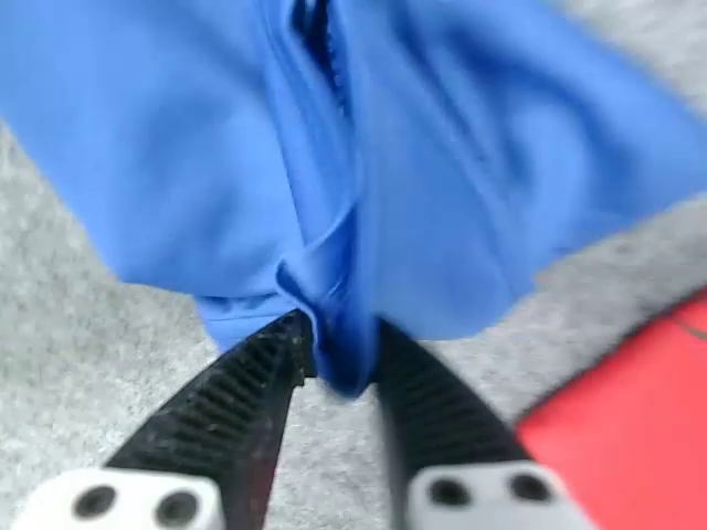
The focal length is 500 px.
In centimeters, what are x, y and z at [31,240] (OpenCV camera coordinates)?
(-11.9, -0.7, 18.9)

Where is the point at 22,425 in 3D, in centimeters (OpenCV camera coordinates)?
(-14.3, 7.4, 22.1)

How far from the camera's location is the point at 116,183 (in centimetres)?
13.5

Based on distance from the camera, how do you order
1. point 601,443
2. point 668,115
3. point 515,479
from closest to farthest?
point 515,479 < point 668,115 < point 601,443

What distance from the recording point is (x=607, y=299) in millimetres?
194

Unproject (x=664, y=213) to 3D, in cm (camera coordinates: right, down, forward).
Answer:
(11.4, -1.6, 18.1)

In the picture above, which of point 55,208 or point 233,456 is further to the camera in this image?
point 55,208

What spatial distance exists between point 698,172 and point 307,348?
124 mm

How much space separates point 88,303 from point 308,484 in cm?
12.7

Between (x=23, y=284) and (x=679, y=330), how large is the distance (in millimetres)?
241

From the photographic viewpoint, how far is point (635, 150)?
0.147 m

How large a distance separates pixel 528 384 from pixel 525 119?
0.112 metres

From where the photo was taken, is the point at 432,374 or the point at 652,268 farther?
the point at 652,268

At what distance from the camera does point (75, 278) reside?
195 mm

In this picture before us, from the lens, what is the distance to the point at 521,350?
203 millimetres

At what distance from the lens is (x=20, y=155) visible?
0.580ft

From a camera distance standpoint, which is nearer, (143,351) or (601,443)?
(601,443)

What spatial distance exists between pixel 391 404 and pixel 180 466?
0.040 metres

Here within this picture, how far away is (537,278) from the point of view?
190 mm

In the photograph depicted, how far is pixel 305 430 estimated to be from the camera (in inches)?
8.77

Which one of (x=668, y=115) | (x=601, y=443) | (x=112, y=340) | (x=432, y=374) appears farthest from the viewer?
(x=112, y=340)

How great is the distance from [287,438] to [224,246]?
11.6 centimetres

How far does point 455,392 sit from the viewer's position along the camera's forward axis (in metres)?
0.101
